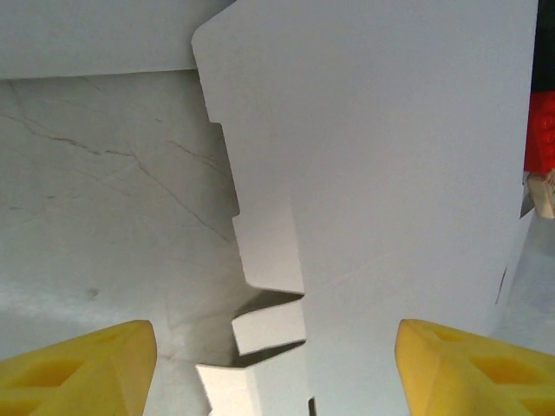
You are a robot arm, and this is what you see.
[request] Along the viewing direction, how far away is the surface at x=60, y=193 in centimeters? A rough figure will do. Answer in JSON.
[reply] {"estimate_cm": 13}
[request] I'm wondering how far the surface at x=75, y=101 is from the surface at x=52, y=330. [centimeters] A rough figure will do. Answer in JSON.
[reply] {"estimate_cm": 9}
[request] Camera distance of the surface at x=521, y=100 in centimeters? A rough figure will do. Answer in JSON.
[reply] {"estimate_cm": 24}
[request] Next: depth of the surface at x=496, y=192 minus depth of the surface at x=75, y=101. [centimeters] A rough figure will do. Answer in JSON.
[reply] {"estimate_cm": 14}
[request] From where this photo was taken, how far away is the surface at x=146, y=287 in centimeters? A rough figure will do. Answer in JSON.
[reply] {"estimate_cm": 16}
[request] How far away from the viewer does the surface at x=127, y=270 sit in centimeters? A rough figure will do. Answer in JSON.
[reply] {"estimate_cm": 15}
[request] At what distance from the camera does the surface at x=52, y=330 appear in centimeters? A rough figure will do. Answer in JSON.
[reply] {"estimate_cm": 14}
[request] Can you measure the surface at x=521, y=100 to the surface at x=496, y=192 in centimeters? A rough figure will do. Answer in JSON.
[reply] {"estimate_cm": 7}
